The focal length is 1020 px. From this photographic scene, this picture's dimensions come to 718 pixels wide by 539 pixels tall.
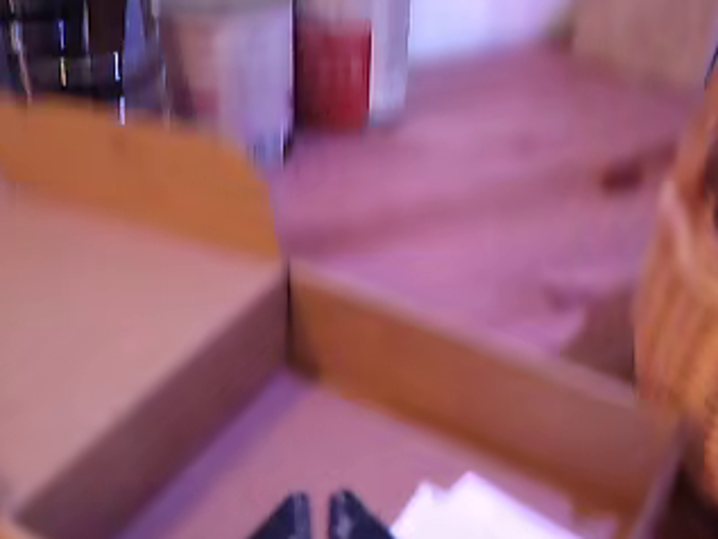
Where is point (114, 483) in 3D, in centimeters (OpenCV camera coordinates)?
(-10.5, 9.2, 43.1)

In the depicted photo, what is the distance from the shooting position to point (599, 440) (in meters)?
0.455

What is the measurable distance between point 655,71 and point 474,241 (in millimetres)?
272

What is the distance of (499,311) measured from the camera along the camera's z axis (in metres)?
0.582

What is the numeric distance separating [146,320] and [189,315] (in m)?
0.020

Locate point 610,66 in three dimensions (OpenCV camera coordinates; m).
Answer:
(0.197, -0.159, 0.830)

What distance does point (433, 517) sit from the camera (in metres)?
0.458

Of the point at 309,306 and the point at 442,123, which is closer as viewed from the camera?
the point at 309,306

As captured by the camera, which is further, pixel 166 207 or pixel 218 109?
pixel 218 109

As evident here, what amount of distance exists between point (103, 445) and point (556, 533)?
0.201 meters

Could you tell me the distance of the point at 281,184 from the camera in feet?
2.241

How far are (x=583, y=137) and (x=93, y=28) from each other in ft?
1.135

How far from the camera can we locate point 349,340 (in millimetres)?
511

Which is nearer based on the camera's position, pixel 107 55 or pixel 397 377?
pixel 397 377

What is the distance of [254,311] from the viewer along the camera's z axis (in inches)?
19.17

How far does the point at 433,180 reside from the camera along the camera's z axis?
2.271 feet

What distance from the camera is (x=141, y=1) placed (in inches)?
26.23

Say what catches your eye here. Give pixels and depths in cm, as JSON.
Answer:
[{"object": "box", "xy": [157, 334], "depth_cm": 46.0}]
